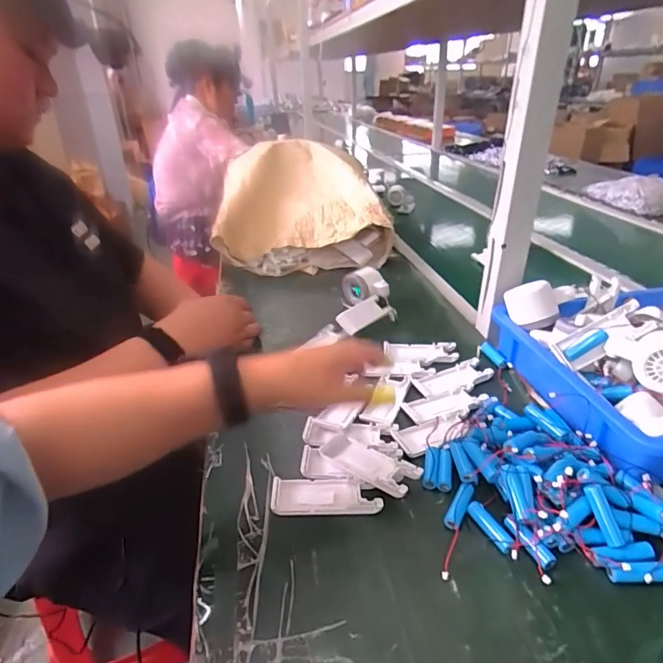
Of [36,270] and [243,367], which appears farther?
[36,270]

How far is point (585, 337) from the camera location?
0.513 meters

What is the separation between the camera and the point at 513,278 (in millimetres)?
625

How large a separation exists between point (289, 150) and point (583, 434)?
98.3 cm

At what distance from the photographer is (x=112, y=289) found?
713 millimetres

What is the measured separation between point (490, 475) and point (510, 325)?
230 millimetres

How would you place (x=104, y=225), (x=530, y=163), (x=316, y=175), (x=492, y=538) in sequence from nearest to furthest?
(x=492, y=538) → (x=530, y=163) → (x=104, y=225) → (x=316, y=175)

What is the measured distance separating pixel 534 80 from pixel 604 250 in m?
1.033

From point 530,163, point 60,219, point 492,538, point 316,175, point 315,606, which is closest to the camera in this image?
point 315,606

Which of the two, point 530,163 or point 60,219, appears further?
point 60,219

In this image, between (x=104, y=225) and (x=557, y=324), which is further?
(x=104, y=225)

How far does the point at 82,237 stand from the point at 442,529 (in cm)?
65.7

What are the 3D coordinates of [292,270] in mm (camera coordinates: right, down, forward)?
(-82, -128, 957)

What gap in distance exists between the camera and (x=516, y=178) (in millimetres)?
567

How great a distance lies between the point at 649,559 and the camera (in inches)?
14.77

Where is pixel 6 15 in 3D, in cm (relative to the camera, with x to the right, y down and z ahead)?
(-38.4, -37.3, 54.1)

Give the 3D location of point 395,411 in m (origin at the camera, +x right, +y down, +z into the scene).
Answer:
(0.078, 0.098, 0.559)

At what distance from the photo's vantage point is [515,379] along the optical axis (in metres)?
0.592

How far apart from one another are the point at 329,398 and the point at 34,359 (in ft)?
1.465

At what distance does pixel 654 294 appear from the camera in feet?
2.168

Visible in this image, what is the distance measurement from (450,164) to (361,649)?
7.265ft

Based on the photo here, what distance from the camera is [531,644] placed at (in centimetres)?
33.5

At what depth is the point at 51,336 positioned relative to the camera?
0.603 m
